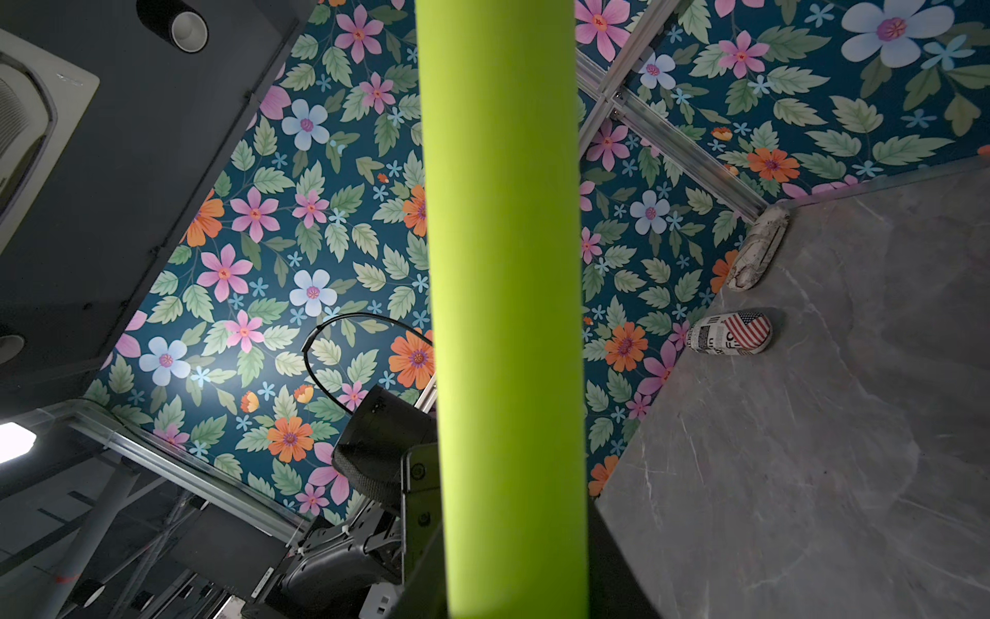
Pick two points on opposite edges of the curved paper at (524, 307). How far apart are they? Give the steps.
True size ≈ 2.4 cm
Edge pixels: (431, 312), (580, 305)
Size in the image = √((580 − 431)² + (312 − 305)²) = 149 px
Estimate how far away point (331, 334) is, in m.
0.705
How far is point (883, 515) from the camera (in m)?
0.317
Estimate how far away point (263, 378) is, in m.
0.696
